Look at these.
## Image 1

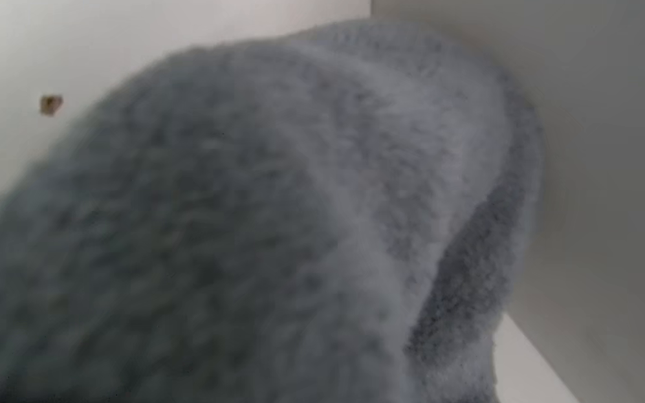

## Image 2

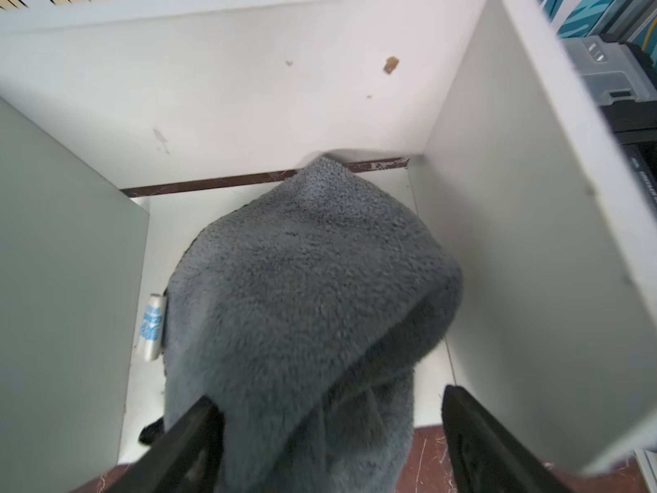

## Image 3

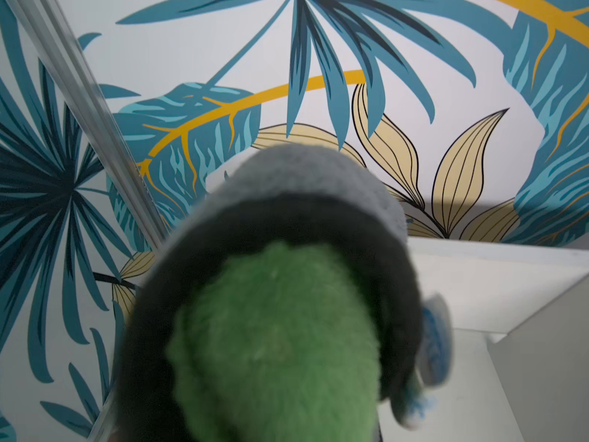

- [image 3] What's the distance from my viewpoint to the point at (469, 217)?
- It's about 46.5 centimetres away.
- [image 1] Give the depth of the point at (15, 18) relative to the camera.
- Roughly 7.8 centimetres.
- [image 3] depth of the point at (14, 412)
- 28.4 centimetres, roughly.
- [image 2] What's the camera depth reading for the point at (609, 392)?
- I'd estimate 6.6 centimetres.
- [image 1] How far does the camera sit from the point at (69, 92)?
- Roughly 9.4 centimetres from the viewpoint.
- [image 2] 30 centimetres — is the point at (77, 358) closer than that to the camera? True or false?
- true
